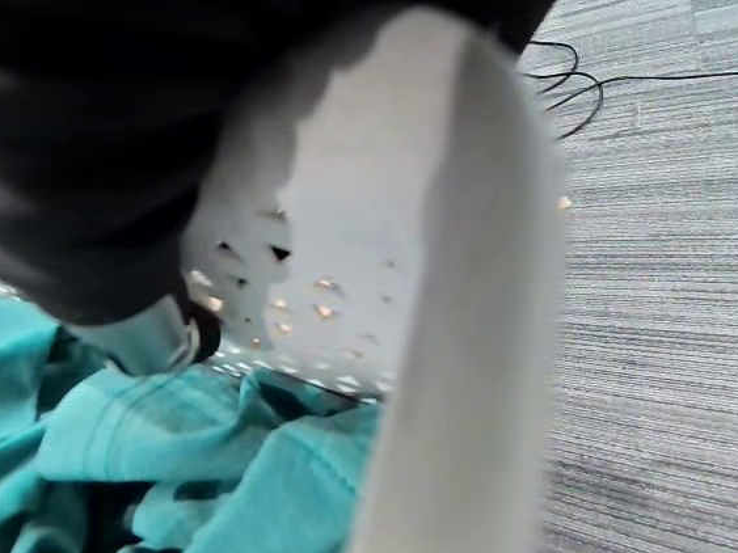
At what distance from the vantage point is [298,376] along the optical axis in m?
0.144

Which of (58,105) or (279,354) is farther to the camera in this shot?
(279,354)

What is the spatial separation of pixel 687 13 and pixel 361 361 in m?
1.050

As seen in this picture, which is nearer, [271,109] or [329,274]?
[271,109]

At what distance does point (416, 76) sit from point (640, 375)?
62.2cm

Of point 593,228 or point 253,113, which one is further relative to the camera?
point 593,228

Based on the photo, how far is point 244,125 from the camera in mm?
73

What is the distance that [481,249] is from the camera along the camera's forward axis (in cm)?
7.1

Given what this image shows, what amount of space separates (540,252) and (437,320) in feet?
0.066

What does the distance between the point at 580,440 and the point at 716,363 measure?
7.33 inches

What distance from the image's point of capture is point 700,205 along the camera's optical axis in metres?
0.633

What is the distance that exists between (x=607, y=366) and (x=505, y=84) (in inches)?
24.21

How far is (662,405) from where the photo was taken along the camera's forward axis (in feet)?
1.722

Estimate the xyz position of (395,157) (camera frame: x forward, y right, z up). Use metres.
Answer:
(0.072, 0.004, 0.020)

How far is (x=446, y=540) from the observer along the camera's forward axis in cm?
6.2

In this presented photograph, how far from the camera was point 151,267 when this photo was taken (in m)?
0.087

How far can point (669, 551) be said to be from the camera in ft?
1.480

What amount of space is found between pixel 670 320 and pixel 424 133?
25.41 inches

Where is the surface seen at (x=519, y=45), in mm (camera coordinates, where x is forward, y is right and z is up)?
(64, 22, 33)

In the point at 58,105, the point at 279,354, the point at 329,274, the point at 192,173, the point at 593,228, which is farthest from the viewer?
the point at 593,228

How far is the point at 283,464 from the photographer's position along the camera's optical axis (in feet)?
0.402

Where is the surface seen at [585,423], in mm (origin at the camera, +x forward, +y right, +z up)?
(550, 286, -197)

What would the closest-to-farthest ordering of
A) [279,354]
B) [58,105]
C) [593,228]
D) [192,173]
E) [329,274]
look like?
[58,105]
[192,173]
[329,274]
[279,354]
[593,228]
